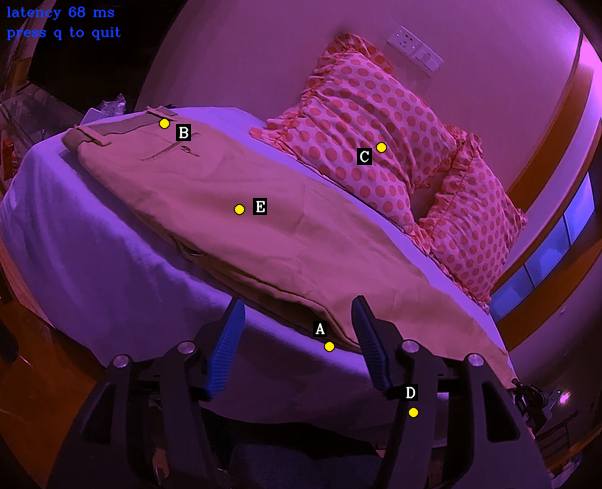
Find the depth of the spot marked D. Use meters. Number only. 0.045
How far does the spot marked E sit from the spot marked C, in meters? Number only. 0.470
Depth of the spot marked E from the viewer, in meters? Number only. 0.191
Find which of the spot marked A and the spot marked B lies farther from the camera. spot marked B
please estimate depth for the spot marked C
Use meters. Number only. 0.527
